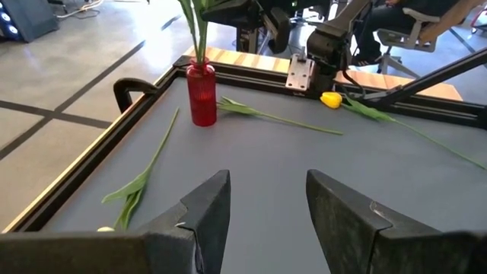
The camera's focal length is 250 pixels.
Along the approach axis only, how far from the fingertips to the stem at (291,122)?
15.9 inches
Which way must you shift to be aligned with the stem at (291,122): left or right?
right
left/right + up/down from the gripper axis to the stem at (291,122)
right by 3.3 inches / down by 3.5 inches
